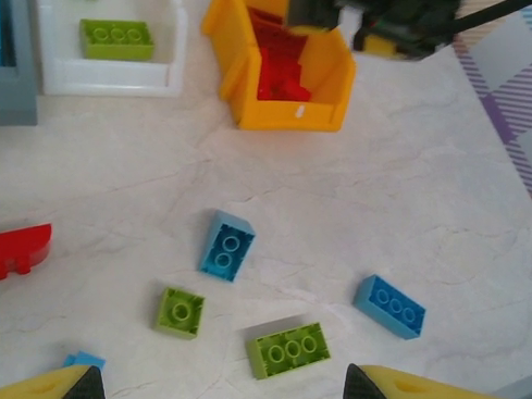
(1) Suppose a toss meant for the small green lego at [182, 307] hit the long green lego at [276, 353] instead. Did it go wide to the right or left of the target, as seen by the camera? Answer in JSON.
Solution: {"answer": "right"}
(2) Would it be a mistake to describe the small green lego at [182, 307] as being to the left of the blue brick at [378, 299] in this photo? Answer in JSON.
Solution: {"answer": "no"}
(3) If the blue brick at [378, 299] is tapped gently on its left side as the camera sees it, so it shifts a bit, are the long green lego at [276, 353] and the blue brick at [378, 299] further apart or closer together afterwards? Answer in JSON.
Solution: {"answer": "further apart"}
